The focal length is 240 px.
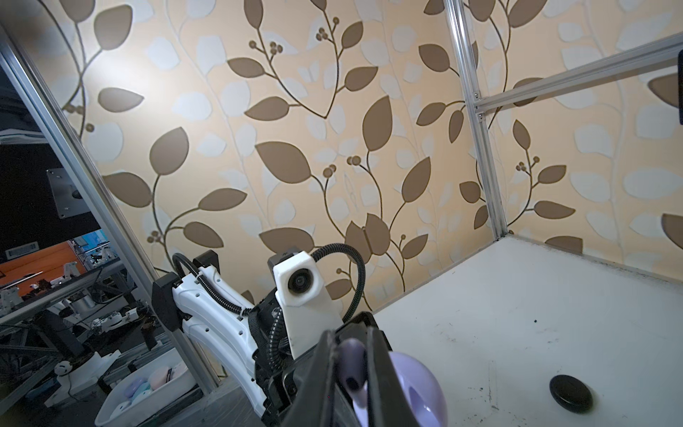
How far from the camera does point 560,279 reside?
1.900 ft

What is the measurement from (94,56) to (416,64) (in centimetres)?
78.2

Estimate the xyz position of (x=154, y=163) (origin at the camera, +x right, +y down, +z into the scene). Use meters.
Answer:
(-0.463, -0.096, 0.566)

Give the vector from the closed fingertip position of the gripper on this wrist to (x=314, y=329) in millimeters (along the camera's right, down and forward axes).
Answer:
(-30, 49, 115)

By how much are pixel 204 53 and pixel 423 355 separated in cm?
82.1

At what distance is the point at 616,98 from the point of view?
0.479 m

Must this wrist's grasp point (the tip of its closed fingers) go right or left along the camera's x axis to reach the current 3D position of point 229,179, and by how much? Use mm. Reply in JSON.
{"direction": "left", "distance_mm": 309}

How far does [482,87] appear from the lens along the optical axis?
29.61 inches

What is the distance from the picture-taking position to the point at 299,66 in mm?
629

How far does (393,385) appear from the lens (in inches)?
2.57

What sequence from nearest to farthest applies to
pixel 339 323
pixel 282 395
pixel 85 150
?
pixel 282 395 < pixel 339 323 < pixel 85 150

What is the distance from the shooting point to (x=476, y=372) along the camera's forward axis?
0.457 metres

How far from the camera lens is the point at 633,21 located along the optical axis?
42.3 cm

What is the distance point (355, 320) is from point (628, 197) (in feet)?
2.207

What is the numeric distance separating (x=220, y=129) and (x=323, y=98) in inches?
10.89

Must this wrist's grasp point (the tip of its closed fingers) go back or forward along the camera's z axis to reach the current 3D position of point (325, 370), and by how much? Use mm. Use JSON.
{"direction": "back", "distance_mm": 21}

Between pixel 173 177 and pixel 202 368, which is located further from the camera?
pixel 202 368

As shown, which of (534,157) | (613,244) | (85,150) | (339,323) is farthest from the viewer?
(534,157)

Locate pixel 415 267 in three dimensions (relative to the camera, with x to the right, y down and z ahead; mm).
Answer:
(220, 189, 811)

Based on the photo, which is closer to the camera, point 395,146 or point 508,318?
point 508,318

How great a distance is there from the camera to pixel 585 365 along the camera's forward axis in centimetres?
40.5

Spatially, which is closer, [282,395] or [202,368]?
[282,395]

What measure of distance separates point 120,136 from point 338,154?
0.509 meters

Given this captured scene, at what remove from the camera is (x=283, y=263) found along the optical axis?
0.646 feet

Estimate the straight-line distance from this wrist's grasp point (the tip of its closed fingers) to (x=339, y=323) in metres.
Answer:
0.140

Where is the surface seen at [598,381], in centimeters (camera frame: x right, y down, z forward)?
(39.4, 25.9, 38.0)

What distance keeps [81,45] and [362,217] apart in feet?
2.401
